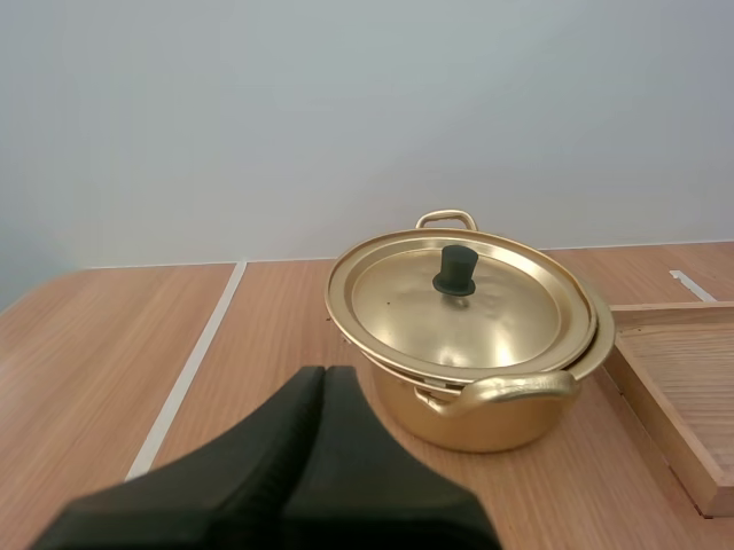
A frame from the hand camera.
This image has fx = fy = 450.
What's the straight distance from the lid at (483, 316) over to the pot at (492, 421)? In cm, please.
6.0
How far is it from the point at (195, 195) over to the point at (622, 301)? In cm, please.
43.2
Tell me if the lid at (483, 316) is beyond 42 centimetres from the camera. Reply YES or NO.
NO
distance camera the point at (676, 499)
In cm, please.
23.9
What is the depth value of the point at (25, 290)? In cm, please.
52.3
